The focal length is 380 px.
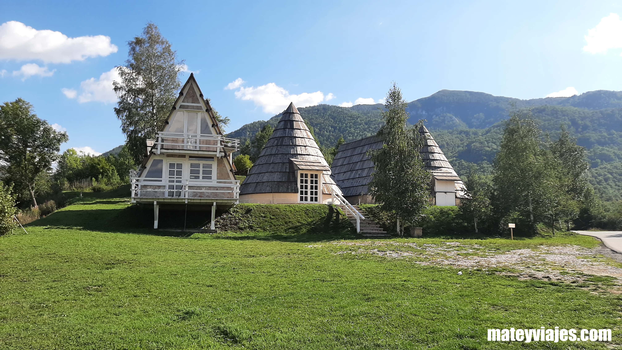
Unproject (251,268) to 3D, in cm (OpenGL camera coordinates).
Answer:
(-190, -300, -1226)

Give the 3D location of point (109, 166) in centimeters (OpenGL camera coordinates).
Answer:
(-3021, 126, -5722)

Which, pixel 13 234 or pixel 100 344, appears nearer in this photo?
pixel 100 344

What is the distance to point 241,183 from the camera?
34344 mm

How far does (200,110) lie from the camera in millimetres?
24688

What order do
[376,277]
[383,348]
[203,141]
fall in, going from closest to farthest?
[383,348], [376,277], [203,141]

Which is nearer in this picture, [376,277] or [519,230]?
[376,277]

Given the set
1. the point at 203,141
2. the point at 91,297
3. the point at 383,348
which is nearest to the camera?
the point at 383,348

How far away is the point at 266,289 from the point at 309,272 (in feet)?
7.10

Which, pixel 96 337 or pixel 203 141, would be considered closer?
pixel 96 337

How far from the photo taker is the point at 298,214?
26312mm

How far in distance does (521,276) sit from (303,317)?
264 inches

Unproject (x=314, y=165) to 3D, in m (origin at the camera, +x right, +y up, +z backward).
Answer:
(0.28, 0.73, -29.83)

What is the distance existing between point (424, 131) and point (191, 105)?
24158mm

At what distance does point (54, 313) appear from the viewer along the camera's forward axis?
8.04 metres

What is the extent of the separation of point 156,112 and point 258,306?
31158 millimetres

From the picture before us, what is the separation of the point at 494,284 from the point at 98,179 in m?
57.3

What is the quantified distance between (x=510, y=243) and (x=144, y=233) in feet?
65.2

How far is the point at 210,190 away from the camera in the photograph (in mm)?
23000

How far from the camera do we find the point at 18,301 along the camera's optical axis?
28.5 ft

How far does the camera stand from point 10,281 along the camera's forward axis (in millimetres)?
10188

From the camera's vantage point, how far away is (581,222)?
45.3 m

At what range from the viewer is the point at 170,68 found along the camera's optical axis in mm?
36469
